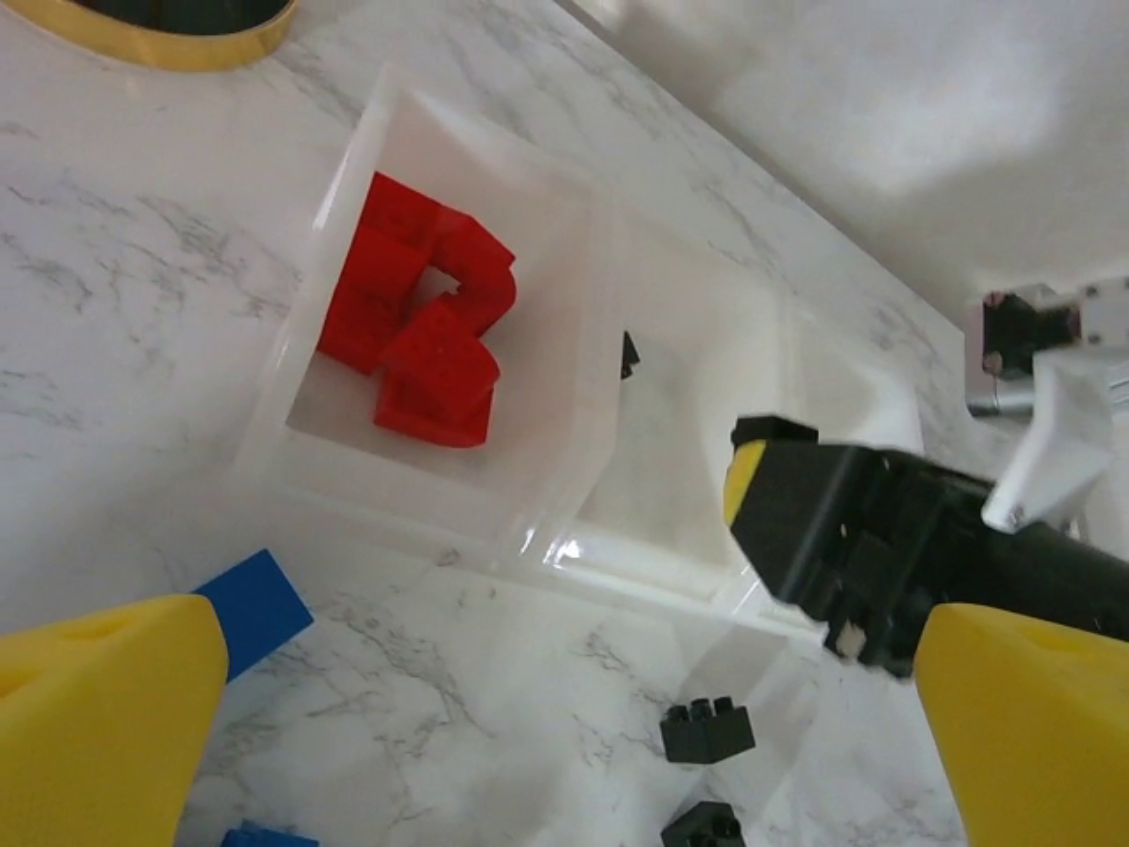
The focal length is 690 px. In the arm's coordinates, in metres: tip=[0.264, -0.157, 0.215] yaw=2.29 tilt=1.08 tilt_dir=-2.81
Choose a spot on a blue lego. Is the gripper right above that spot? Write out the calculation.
Blue lego: pixel (260, 609)
Where the gripper would land: (248, 698)
Gap right in the image ~ -0.007 m
Gap up in the image ~ 0.026 m
Image right, in the arm's axes = (cos(yaw), sin(yaw)) = (cos(2.29), sin(2.29)) = (-0.659, 0.752)
Image up, in the arm's axes = (-sin(yaw), cos(yaw)) = (-0.752, -0.659)
Move = gap right * image right + gap up * image up = -0.007 * (-0.659, 0.752) + 0.026 * (-0.752, -0.659) = (-0.015, -0.022) m
Target = tip + move = (0.264, -0.157) + (-0.015, -0.022) = (0.249, -0.179) m
Length of the move = sqrt((-0.015)**2 + (-0.022)**2) = 0.027 m
Lined up (within 0.02 m)? 0.027 >= 0.02, so no
